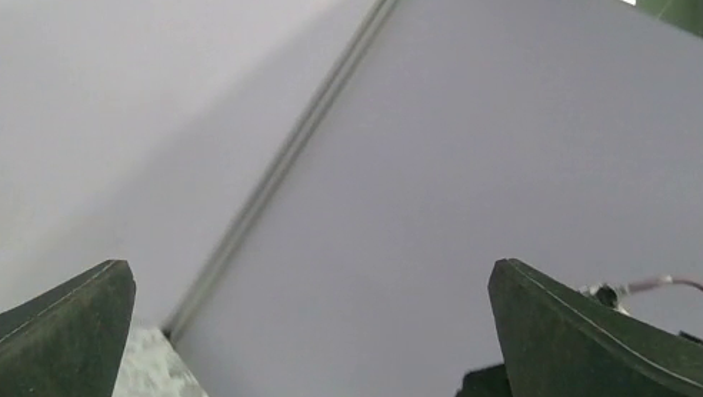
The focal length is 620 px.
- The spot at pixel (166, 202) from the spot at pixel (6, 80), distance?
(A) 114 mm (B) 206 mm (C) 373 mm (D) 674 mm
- C
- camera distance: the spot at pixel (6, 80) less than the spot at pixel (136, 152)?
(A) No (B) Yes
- B
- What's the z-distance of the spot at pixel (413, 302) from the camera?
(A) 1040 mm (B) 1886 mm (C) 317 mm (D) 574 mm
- A
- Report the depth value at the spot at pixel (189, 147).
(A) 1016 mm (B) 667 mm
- A
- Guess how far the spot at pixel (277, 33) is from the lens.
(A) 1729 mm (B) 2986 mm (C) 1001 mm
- C
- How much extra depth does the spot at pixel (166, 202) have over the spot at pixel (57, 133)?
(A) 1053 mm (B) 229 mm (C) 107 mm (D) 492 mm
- B
